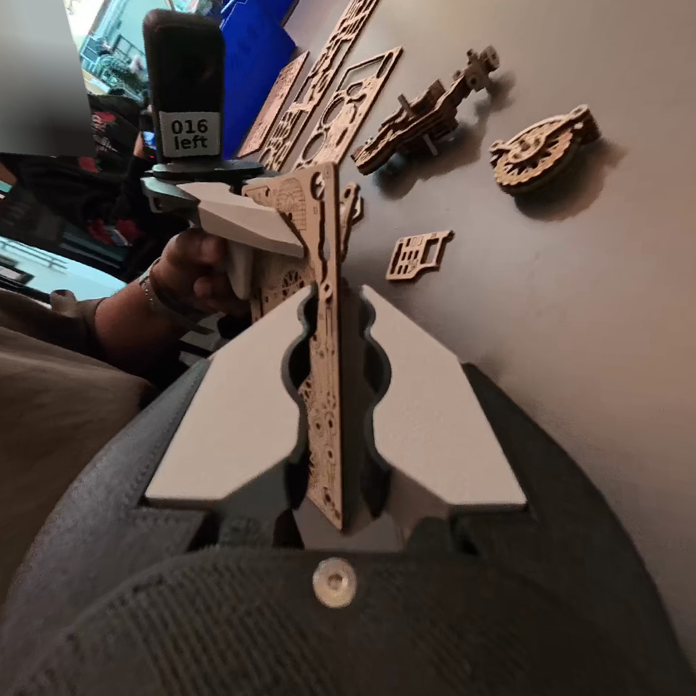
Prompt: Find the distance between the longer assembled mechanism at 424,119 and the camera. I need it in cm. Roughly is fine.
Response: 21 cm.

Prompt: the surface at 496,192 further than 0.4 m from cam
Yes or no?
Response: No.

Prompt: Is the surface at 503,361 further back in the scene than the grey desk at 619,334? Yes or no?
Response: Yes.

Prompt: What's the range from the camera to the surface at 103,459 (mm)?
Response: 71 mm.

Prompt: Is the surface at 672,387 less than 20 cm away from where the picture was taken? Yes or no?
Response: Yes.

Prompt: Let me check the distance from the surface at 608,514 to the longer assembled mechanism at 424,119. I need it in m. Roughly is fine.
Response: 0.22 m.

